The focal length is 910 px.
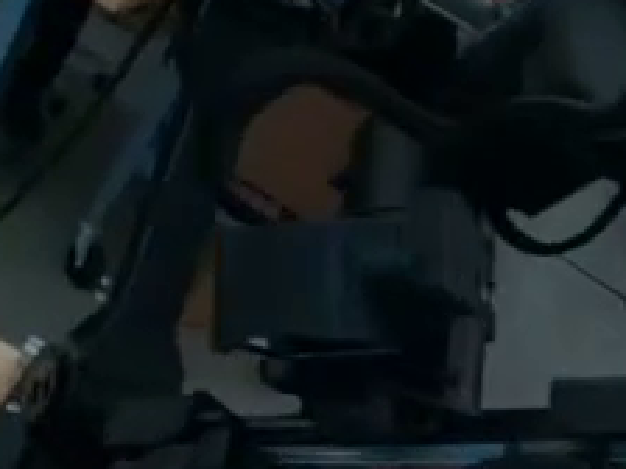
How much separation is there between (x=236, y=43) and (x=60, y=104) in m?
2.67

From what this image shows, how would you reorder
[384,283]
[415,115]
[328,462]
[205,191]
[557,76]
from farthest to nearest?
[205,191] > [415,115] > [328,462] > [557,76] > [384,283]

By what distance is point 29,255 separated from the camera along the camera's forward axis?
93.38 inches

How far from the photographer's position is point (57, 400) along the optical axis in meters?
0.62

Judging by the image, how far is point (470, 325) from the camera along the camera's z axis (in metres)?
0.27

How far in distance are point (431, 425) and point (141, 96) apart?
3336mm

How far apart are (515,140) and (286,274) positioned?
0.09 m

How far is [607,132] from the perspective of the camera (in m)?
0.26

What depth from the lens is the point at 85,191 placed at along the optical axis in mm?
2773

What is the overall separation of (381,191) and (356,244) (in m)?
0.07

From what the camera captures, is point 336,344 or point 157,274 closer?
point 336,344

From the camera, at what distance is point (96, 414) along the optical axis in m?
0.61

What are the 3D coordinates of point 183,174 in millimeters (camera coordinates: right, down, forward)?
(-79, -36, 582)

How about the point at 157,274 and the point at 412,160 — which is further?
the point at 157,274

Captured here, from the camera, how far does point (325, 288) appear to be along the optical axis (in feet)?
0.78

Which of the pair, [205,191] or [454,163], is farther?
[205,191]

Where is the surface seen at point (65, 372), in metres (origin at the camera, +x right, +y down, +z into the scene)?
(-0.164, 0.093, 0.622)

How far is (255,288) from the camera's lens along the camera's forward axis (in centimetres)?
24.8

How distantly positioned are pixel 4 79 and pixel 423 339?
235.2 centimetres

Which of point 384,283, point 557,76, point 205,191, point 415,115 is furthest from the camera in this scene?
point 205,191

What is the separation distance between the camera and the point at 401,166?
307mm

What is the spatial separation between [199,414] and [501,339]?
3391 mm

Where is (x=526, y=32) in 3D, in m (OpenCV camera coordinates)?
(0.065, -0.062, 0.278)
